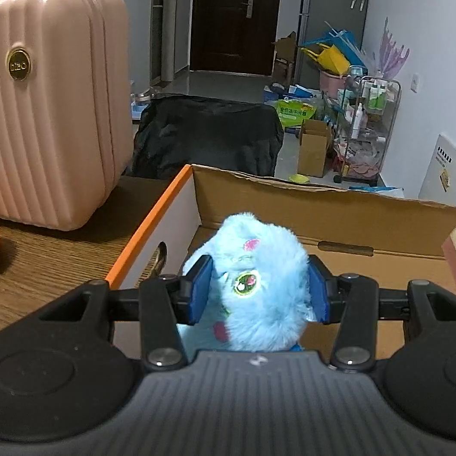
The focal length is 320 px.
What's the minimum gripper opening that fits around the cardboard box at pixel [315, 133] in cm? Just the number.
16.9
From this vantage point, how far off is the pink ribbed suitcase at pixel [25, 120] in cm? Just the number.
20.9
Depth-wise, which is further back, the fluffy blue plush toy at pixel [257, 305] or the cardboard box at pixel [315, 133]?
cardboard box
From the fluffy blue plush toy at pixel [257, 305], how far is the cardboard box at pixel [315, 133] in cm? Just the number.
187.6
